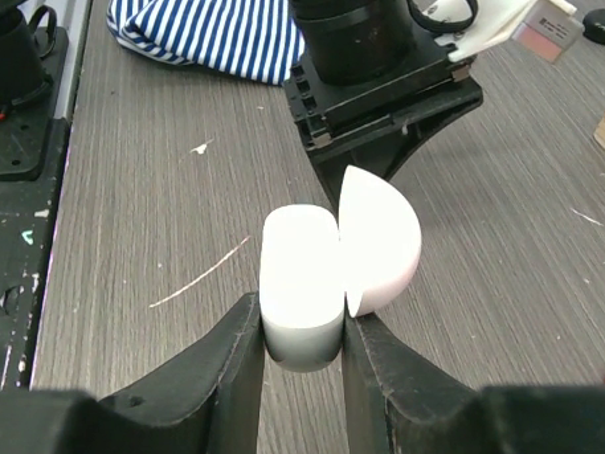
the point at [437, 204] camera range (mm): 377
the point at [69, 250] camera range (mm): 334
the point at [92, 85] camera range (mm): 451
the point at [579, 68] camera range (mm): 511
